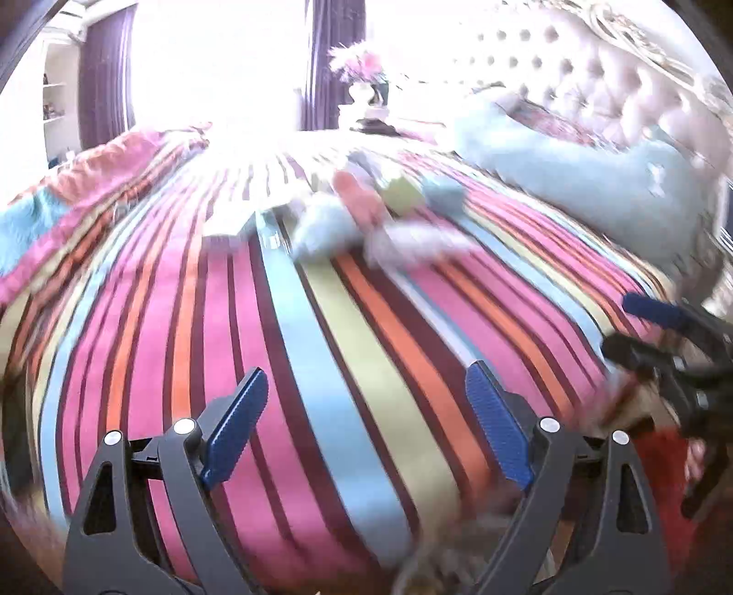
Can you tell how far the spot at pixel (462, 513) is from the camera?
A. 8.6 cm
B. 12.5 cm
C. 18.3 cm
B.
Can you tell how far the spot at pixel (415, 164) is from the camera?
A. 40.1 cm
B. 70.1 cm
B.
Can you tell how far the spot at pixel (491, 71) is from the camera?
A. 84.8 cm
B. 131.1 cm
A.
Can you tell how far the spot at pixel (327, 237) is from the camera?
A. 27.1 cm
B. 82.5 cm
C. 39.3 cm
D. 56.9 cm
A.
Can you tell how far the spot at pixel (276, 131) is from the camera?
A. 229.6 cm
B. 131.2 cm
A.
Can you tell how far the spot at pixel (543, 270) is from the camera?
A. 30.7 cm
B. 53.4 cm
A.
